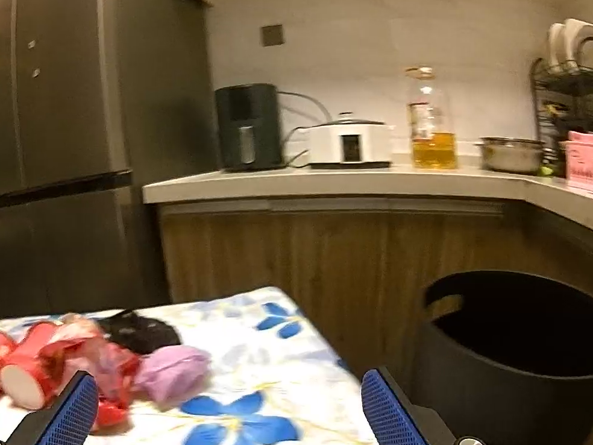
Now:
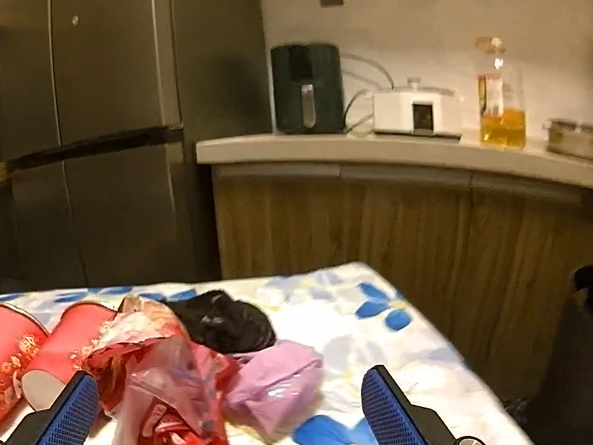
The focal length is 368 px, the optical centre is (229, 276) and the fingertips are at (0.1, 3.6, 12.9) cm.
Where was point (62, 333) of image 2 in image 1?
[28, 342]
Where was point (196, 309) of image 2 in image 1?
[117, 323]
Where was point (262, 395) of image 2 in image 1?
[155, 377]
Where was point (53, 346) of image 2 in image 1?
[22, 350]
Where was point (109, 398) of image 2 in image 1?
[55, 377]
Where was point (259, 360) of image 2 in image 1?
[155, 355]
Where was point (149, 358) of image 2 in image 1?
[80, 351]
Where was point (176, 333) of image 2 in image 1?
[97, 335]
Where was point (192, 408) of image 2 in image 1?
[105, 382]
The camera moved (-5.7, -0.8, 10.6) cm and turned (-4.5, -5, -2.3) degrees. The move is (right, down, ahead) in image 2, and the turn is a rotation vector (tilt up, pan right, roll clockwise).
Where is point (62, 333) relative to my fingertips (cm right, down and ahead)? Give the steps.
Match in image 1: (28, 342)
Lens distortion: too large to triangulate
Estimated depth: about 23.3 cm
Right of the camera: about -11.5 cm
Down from the camera: about 3.9 cm
From the fingertips = (right, down, depth) - fingertips = (-11.5, 3.9, 23.3) - (0.1, 3.6, 12.9) = (-11.6, 0.3, 10.4) cm
Between the fingers? no
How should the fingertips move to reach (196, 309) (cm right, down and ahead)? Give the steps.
Match in image 1: (117, 323)
Lens distortion: too large to triangulate
Estimated depth: about 25.3 cm
Right of the camera = (x - centre x) * depth / focal length = (196 - 229) * 25.3 / 368 = -2.3 cm
Down from the camera = (y - centre y) * depth / focal length = (309 - 276) * 25.3 / 368 = 2.3 cm
From the fingertips = (right, down, depth) - fingertips = (-2.3, 2.3, 25.3) - (0.1, 3.6, 12.9) = (-2.4, -1.3, 12.4) cm
Between the fingers? no
